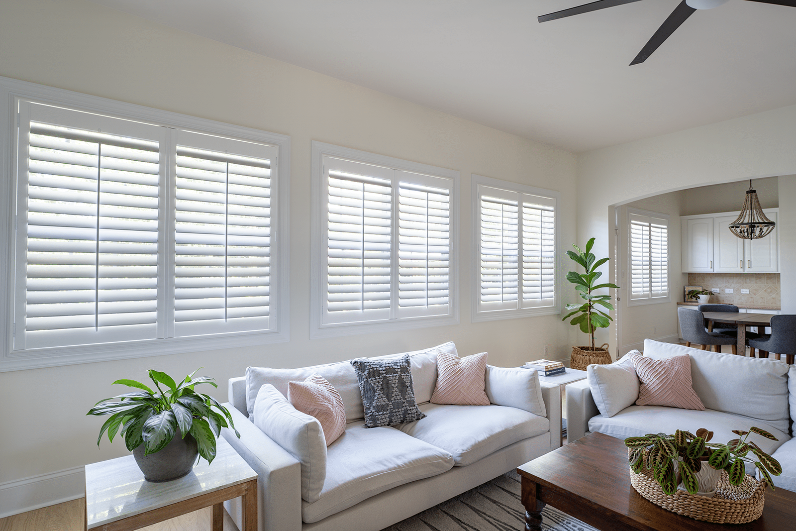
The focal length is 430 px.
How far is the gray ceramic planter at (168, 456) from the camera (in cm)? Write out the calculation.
Opposite edges: (139, 467), (196, 442)
Physical size ≈ 24.1 cm
Size in pixels = sqrt((196 - 139)^2 + (467 - 442)^2) = 62 px
Distance = focal length * physical size / size in pixels = 430 * 24.1 / 62 = 167.1 cm
